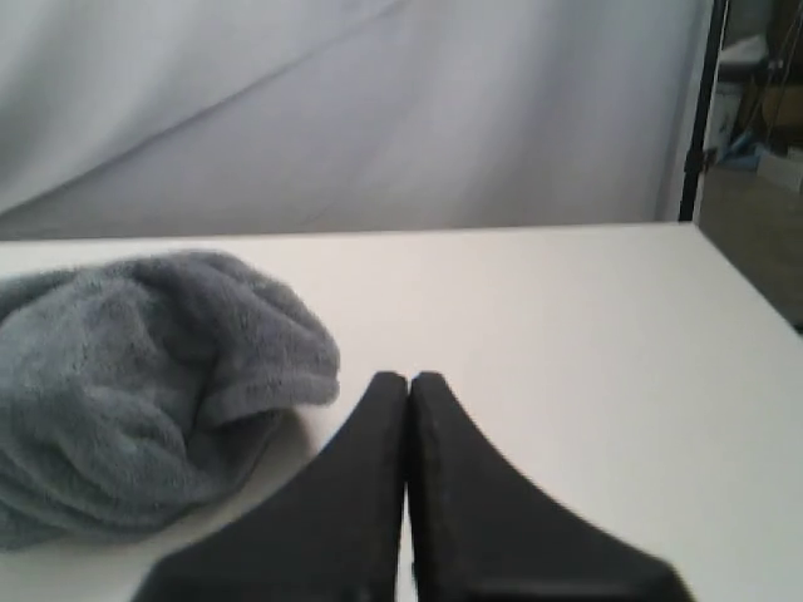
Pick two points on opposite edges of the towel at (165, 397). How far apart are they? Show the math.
Real size ≈ 14.7 cm
Edge pixels: (156, 258), (174, 519)
Apparent size = sqrt((174 - 156)^2 + (519 - 258)^2) = 262 px
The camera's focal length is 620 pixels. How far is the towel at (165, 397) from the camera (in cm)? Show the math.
Depth = focal length * real size / apparent size = 620 * 14.7 / 262 = 34.8 cm
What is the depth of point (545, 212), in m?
1.241
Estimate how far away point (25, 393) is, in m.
0.309
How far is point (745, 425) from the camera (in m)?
0.423
